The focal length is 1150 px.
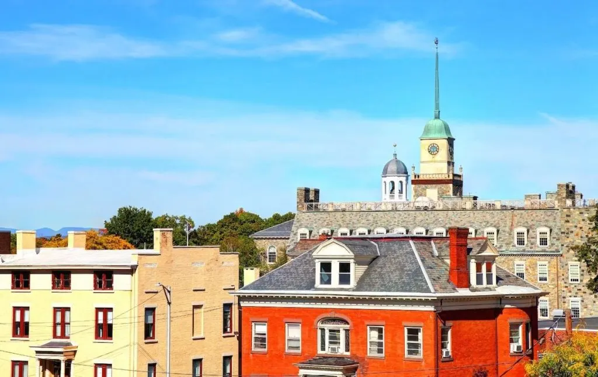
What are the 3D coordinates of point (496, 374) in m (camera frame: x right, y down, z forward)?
(11.38, 10.74, 66.38)

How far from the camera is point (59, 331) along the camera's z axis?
73625mm

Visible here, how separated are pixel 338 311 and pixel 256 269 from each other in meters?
15.4

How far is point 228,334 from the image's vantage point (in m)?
78.3

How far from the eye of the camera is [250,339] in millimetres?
67438

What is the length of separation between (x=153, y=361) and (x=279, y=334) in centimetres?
1042

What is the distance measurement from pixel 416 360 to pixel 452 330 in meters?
2.75

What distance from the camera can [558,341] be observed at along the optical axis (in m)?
73.6

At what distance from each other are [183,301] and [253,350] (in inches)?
383

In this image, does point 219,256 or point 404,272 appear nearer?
point 404,272

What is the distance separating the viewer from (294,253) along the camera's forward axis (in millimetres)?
75625

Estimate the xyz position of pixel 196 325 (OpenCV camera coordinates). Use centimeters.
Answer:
(-677, 905, 7619)

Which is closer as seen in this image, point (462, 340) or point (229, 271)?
point (462, 340)

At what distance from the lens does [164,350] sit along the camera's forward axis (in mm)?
73375

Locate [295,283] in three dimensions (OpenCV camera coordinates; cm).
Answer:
(-22, 552, 6712)

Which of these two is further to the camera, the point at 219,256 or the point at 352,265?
the point at 219,256

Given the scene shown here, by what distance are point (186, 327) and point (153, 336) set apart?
9.32 feet

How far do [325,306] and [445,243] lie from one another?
852 cm

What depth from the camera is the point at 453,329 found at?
63.5 m

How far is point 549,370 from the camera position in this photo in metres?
62.2

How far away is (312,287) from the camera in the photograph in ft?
217
